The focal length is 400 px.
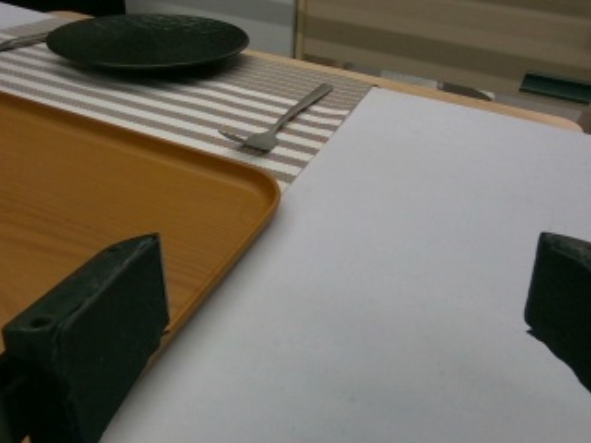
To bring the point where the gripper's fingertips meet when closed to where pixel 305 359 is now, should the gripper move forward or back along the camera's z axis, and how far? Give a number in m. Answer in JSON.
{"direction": "forward", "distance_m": 0.058}

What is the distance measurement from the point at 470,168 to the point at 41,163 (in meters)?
0.305

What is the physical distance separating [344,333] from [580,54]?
4.570 feet

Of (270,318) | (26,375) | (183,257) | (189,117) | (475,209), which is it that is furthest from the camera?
(189,117)

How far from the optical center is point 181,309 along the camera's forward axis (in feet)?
0.600

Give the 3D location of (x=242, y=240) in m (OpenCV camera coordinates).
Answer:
(-0.027, 0.010, 0.207)

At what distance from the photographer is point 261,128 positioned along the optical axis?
0.335 meters

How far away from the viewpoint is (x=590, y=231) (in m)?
0.253

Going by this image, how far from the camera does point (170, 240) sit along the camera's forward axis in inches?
8.57

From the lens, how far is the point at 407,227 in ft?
0.803

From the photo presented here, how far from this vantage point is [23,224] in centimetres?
22.0

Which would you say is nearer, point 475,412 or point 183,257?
point 475,412

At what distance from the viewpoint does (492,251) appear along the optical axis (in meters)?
0.231

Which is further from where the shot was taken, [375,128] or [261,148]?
[375,128]

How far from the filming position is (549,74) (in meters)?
1.224

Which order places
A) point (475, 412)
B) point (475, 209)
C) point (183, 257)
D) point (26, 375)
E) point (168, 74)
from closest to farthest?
point (26, 375), point (475, 412), point (183, 257), point (475, 209), point (168, 74)

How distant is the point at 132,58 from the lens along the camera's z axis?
43.1 centimetres

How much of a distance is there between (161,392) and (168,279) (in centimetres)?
5.7

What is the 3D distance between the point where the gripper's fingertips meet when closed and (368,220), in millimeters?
140

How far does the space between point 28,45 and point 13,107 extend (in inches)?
7.61

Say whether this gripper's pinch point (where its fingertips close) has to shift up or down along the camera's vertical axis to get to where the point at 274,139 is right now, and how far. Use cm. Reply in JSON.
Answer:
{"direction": "up", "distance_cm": 7.2}

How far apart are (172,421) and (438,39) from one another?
1.443m

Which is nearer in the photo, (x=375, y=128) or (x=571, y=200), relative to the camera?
(x=571, y=200)

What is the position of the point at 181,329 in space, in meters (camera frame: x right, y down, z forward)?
(-0.050, 0.047, 0.178)

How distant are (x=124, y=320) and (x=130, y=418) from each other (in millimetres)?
94

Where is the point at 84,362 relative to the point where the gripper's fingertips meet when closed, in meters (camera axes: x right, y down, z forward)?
(-0.046, 0.016, -0.048)

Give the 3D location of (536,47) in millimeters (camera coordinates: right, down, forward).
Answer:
(742, -537, 1196)
